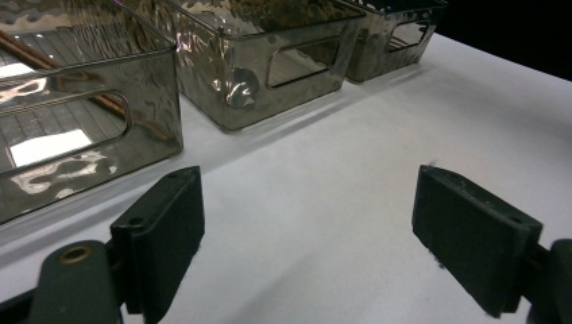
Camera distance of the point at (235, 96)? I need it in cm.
21.1 centimeters

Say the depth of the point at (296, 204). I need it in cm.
19.0 centimeters

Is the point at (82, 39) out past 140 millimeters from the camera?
Yes

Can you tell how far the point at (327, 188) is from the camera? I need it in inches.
8.1 inches

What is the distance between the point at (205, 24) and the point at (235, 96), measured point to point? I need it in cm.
5.0 centimeters

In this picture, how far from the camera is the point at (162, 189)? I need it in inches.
3.2 inches

